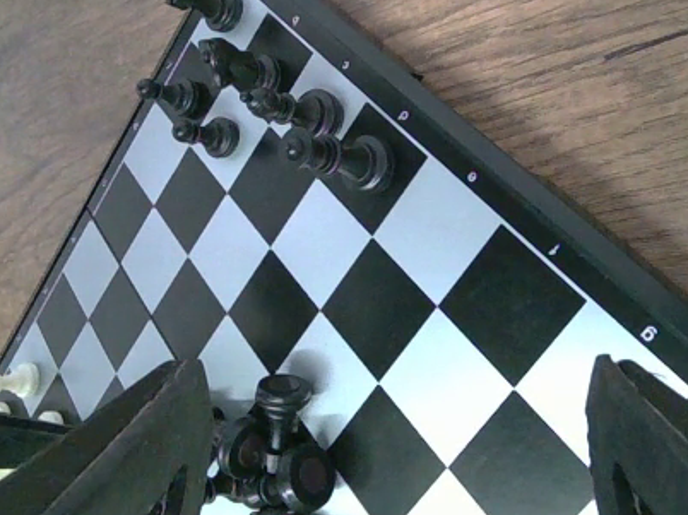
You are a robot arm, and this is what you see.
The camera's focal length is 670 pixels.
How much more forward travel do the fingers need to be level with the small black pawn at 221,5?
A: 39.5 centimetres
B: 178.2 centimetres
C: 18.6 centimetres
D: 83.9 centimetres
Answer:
C
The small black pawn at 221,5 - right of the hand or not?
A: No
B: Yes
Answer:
A
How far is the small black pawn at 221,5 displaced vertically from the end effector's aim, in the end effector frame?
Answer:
up: 1.7 centimetres
